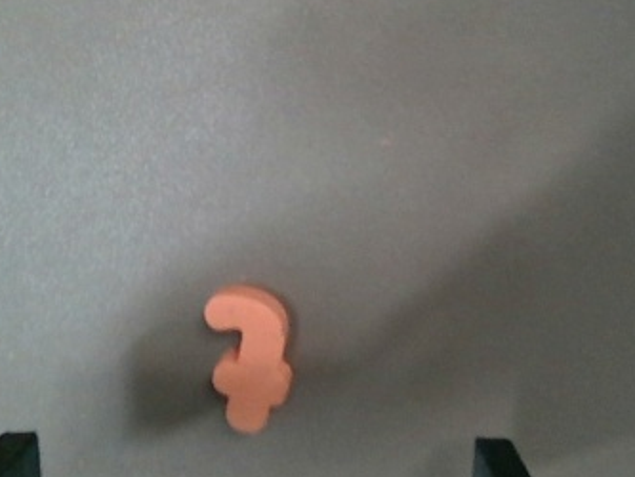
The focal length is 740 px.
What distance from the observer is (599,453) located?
16.4 cm

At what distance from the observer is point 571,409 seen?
162 millimetres

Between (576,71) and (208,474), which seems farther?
(208,474)

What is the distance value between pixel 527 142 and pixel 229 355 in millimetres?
79

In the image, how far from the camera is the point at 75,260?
0.167 meters

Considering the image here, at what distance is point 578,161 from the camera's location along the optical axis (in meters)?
0.150

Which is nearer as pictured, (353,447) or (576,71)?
(576,71)

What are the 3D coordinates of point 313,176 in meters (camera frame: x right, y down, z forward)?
(-0.001, -0.013, 0.157)

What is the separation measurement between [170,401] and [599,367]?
95mm

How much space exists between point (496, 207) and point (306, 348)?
5.2 cm

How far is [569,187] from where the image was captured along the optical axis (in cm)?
15.1

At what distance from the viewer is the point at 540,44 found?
0.477 feet

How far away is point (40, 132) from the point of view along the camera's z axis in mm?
161

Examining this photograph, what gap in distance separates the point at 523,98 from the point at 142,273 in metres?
0.090

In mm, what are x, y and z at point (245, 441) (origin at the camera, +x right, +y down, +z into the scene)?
(-17, 46, 173)

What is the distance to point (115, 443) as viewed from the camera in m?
0.176

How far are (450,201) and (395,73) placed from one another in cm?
2.9

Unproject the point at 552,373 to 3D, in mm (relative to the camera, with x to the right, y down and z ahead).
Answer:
(50, 29, 161)

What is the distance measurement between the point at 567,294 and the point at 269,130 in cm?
7.1

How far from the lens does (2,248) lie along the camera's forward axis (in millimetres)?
168
